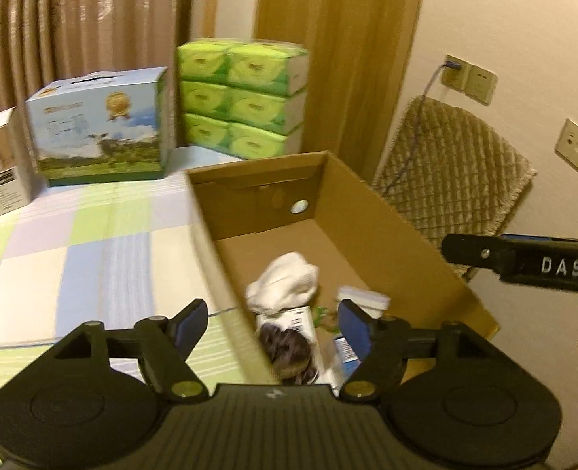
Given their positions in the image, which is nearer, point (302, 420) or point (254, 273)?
point (302, 420)

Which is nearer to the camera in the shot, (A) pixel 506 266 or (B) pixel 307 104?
(A) pixel 506 266

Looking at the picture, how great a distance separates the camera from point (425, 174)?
2.446 feet

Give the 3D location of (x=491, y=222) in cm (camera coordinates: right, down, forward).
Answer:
(47.8, -2.8, 57.7)

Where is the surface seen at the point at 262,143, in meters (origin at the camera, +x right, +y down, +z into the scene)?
(-0.052, -0.186, 0.578)

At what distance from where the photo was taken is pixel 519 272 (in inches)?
3.99

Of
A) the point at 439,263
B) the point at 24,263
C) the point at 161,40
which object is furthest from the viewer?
the point at 161,40

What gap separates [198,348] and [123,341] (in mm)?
255

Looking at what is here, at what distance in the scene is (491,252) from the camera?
0.427 ft

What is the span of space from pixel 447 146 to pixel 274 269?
0.607 meters

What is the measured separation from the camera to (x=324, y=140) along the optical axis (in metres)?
0.815

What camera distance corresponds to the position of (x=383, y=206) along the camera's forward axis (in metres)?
0.346

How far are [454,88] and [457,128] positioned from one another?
130 millimetres

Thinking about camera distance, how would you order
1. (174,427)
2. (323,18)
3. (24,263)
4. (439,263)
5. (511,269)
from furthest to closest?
(323,18) → (24,263) → (439,263) → (511,269) → (174,427)

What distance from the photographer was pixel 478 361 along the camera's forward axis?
0.208ft

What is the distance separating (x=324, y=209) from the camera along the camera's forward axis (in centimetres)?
47.0

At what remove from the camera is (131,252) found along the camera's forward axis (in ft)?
1.289

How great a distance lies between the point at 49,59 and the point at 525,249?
1547 mm

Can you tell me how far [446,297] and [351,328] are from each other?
219mm

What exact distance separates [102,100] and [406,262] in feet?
1.756

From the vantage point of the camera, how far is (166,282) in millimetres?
369

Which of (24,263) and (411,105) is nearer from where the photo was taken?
(24,263)

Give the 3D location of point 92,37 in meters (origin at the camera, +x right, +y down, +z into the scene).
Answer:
(-0.839, -0.863, 0.851)
